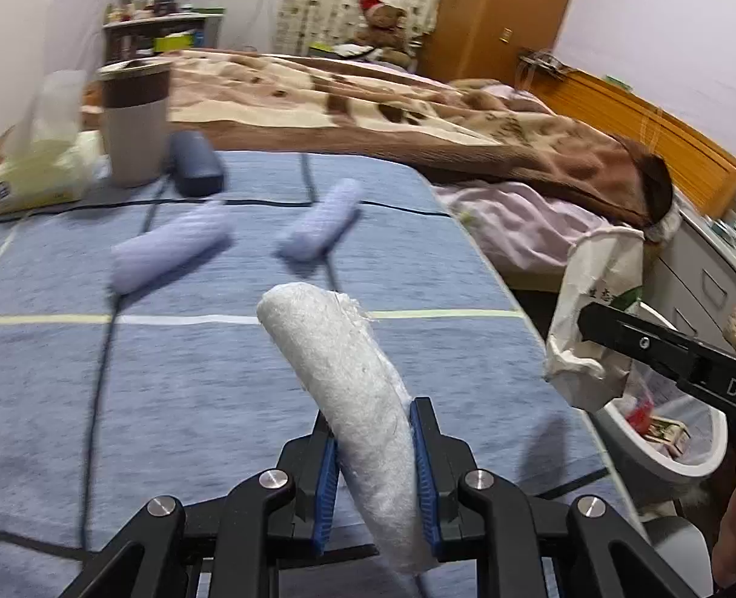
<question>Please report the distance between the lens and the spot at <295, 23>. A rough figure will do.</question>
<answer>Approximately 198 centimeters.</answer>
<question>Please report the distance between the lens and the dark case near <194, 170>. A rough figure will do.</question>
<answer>Approximately 34 centimeters.</answer>
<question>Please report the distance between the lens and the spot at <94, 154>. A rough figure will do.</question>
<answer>Approximately 32 centimeters.</answer>
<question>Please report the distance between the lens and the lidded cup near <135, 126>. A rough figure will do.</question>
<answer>Approximately 30 centimeters.</answer>
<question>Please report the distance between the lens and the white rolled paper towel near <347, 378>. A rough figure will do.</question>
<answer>Approximately 10 centimeters.</answer>
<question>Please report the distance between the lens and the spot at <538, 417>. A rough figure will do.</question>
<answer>Approximately 23 centimeters.</answer>
